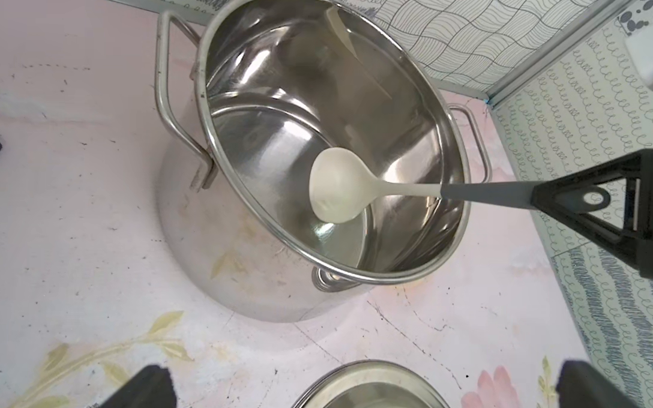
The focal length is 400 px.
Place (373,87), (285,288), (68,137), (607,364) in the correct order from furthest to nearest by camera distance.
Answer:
(607,364) > (373,87) > (68,137) > (285,288)

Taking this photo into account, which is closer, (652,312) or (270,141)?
(270,141)

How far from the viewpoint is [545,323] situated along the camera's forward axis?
62.1 centimetres

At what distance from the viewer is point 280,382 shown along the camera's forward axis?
1.304 feet

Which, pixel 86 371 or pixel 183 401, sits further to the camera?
pixel 183 401

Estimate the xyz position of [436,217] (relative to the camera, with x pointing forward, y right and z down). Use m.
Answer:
(0.398, 0.111, 0.011)

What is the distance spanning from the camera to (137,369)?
348 mm

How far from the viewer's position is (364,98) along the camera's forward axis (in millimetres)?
469

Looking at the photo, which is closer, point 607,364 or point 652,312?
point 652,312

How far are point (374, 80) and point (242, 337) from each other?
0.283 meters

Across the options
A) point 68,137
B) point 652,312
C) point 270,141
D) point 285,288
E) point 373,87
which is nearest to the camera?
point 285,288

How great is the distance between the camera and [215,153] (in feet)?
0.838

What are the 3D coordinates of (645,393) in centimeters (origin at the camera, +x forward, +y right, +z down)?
(64.1, 52.0, 28.7)

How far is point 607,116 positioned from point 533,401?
1.554 feet

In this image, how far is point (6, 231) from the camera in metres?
0.339

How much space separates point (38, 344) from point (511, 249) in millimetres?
610

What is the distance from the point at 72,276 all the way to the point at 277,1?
27.2 centimetres

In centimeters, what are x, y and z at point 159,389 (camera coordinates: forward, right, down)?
(9.9, -3.6, 3.8)

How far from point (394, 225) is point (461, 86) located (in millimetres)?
470

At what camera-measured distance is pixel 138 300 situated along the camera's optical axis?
36.6 cm

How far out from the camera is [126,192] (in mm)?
393

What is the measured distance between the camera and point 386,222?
497 millimetres

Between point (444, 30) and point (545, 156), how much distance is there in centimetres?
33.2
